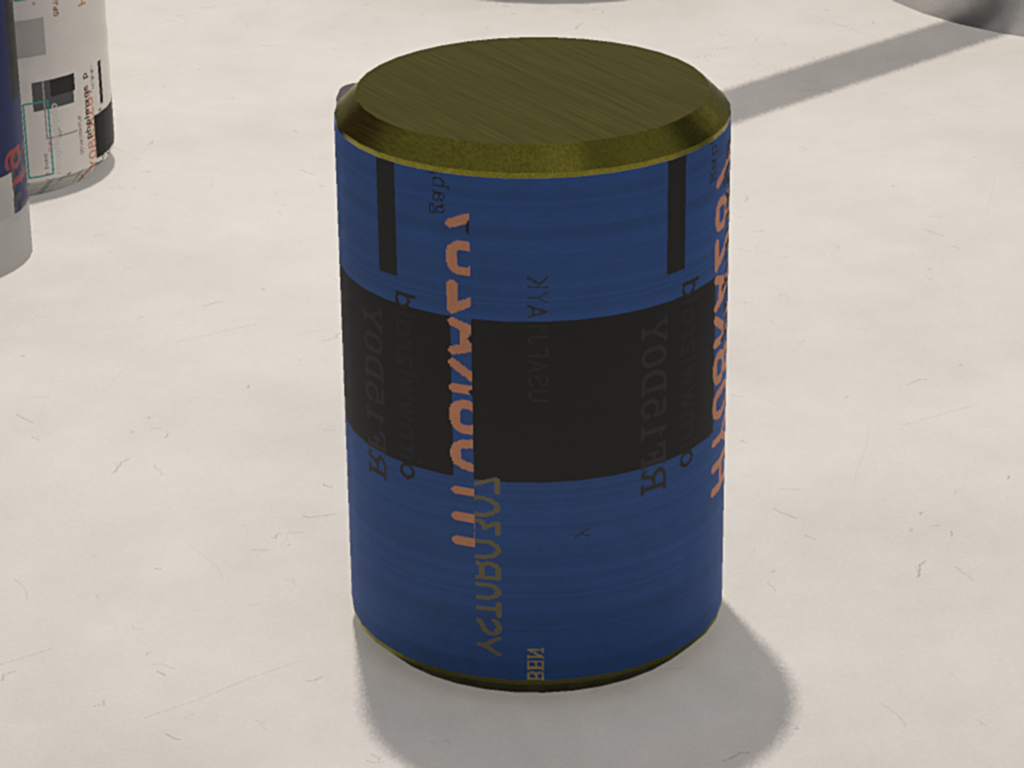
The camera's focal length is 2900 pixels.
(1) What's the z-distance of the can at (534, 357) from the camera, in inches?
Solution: 20.5
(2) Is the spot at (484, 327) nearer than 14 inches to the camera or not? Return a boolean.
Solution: False
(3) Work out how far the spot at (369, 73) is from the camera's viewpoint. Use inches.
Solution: 21.6
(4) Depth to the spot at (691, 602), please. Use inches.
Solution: 22.0
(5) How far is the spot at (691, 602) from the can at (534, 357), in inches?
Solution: 2.6
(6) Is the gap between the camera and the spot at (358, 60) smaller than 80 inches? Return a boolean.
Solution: True
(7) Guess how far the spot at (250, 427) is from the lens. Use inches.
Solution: 26.3
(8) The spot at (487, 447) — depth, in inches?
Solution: 20.9
